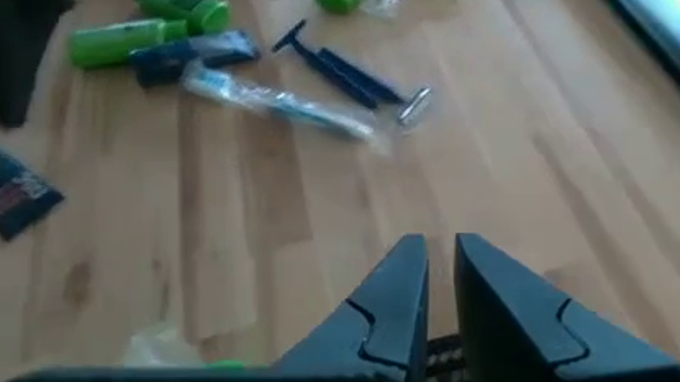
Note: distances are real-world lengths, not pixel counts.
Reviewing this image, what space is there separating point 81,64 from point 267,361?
0.316 meters

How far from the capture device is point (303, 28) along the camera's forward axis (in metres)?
0.494

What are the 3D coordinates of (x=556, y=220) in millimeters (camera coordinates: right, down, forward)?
(149, 20, 352)

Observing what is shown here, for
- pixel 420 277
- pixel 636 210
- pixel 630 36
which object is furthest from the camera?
pixel 630 36

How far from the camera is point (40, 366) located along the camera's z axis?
1.087 ft

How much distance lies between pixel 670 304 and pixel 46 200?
1.389ft

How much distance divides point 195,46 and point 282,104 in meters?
0.100

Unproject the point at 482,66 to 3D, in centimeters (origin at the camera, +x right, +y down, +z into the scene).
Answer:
(12.5, -10.9, 44.6)

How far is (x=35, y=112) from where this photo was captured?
0.457 meters

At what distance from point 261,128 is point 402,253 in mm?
345

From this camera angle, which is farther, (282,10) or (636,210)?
(282,10)

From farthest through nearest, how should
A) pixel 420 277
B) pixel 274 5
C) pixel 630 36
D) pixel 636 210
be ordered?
pixel 274 5, pixel 630 36, pixel 636 210, pixel 420 277

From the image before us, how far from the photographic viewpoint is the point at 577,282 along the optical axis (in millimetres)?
326

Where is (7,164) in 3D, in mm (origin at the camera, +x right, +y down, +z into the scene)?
(-236, -20, 403)

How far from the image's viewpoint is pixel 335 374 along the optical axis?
0.118 ft

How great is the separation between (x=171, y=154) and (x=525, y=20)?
335 millimetres

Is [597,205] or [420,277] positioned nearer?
[420,277]

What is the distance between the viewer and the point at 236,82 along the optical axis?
44.5 centimetres

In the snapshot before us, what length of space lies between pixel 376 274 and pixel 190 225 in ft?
1.028

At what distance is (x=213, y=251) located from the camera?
36.5cm

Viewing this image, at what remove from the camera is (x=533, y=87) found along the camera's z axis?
42.5 cm

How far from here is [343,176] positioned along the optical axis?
0.391 metres
